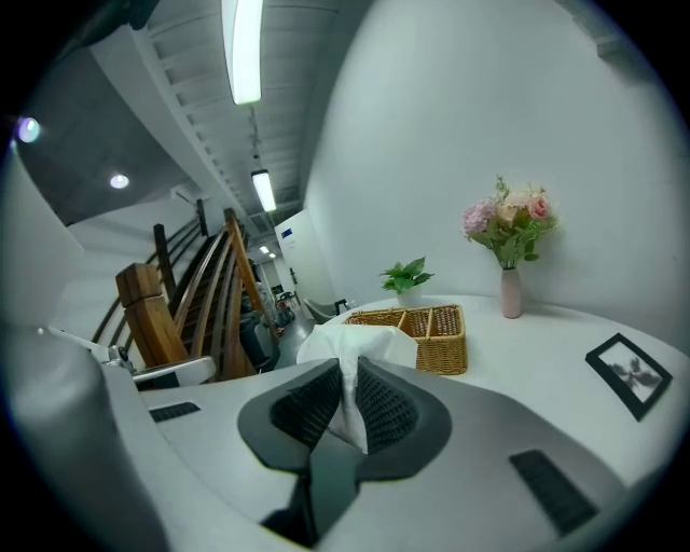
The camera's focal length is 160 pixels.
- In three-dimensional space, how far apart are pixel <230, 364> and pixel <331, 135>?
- Around 216.7 cm.
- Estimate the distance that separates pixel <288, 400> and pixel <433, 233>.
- My estimate is 72.3 cm.
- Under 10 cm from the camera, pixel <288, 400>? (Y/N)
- Y
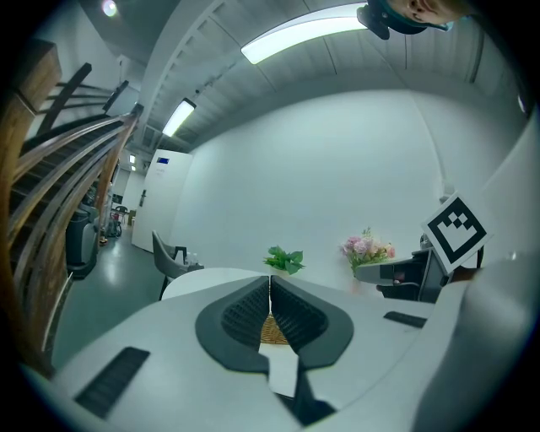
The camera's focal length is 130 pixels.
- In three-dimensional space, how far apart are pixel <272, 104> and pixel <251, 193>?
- Around 117.7 cm.
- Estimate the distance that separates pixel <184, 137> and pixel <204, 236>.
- My estimate is 268.4 cm.
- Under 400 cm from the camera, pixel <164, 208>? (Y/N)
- Y
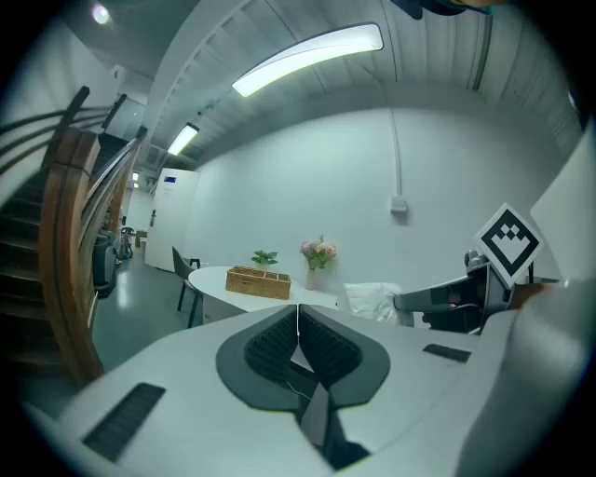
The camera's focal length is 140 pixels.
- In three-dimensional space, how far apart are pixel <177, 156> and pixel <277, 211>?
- Around 322.2 cm.
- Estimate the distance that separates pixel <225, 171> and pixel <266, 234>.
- My estimate is 139.0 cm.
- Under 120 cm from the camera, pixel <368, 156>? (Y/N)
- Y
